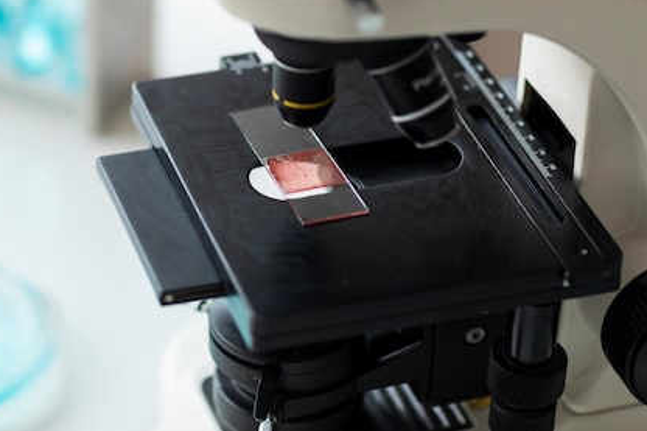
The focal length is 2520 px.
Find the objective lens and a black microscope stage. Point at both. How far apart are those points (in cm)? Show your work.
Objective lens: pixel (417, 94), depth ≈ 81.9 cm
Black microscope stage: pixel (370, 259), depth ≈ 85.2 cm
Gap in the image plane ≈ 5.7 cm
Depth gap = 85.2 − 81.9 = 3.3 cm
Distance = √(gap in the image plane² + depth gap²) = √(5.7² + 3.3²) = 6.6 cm
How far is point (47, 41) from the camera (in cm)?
129.7
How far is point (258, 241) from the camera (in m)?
0.86
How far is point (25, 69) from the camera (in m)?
1.31
